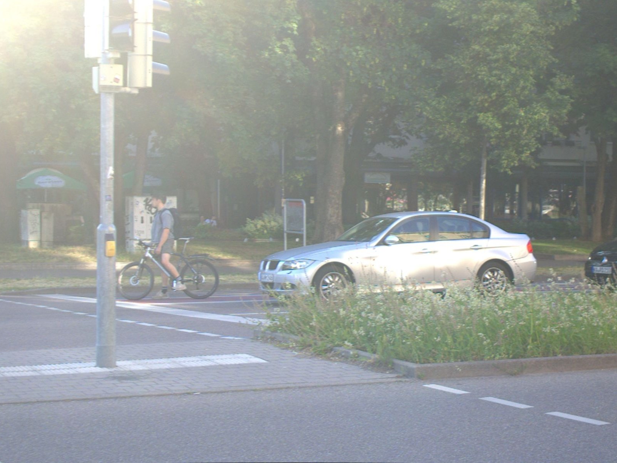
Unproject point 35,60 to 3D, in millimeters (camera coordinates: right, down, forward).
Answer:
(-5826, -3630, 28094)

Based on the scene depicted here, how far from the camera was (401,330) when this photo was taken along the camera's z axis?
38.0 ft

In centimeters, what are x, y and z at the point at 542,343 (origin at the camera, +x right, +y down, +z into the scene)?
(202, 96, 1145)

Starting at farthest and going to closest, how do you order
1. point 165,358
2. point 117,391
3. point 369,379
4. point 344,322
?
point 344,322 → point 165,358 → point 369,379 → point 117,391

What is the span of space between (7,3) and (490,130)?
37.1 ft

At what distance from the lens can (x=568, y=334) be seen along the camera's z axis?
1118 centimetres

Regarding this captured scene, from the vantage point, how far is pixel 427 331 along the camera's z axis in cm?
1107

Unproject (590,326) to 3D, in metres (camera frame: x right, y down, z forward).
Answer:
(2.52, 0.84, 11.84)

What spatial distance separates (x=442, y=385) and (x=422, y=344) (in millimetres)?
529

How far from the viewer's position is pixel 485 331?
36.5 ft

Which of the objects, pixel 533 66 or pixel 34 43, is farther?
pixel 533 66

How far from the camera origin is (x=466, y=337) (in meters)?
11.5

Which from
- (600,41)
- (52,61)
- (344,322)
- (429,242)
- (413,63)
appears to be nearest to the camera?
(344,322)

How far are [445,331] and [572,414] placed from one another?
197cm

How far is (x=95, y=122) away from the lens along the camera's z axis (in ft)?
94.7

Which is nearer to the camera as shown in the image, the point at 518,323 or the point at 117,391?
the point at 117,391

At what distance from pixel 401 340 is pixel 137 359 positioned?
2.34 meters

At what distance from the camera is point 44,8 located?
27872 mm

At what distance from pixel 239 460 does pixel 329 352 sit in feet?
13.6

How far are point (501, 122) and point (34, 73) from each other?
1019cm

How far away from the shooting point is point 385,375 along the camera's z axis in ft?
35.3

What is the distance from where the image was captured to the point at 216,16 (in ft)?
95.0

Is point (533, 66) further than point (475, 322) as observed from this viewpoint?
Yes
